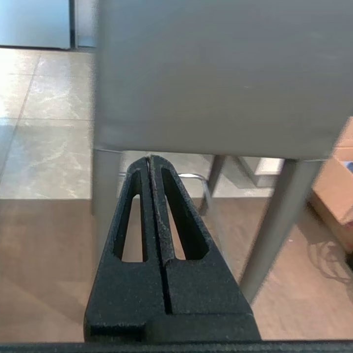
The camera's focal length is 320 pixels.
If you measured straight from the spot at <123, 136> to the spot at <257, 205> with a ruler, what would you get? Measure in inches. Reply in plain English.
distance from the spot at <123, 136> to the spot at <257, 205> is roughly 35.8 in
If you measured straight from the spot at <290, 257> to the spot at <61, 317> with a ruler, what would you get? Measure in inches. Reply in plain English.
distance from the spot at <290, 257> to the spot at <61, 317> is roughly 28.9 in
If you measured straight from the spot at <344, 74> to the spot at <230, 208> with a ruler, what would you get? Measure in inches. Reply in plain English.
distance from the spot at <344, 74> to the spot at <230, 208> is roughly 31.9 in
